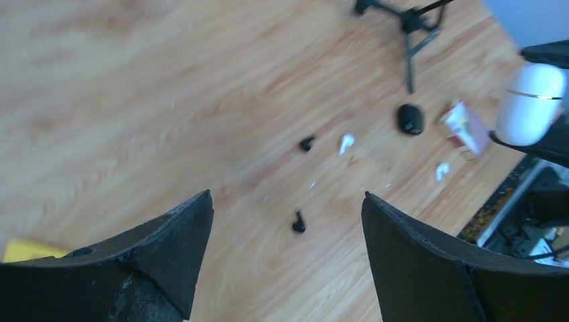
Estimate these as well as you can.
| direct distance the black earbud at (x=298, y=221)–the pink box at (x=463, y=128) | 0.339 m |
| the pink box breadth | 0.097 m |
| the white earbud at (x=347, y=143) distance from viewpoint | 0.444 m |
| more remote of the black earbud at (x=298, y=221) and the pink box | the pink box |
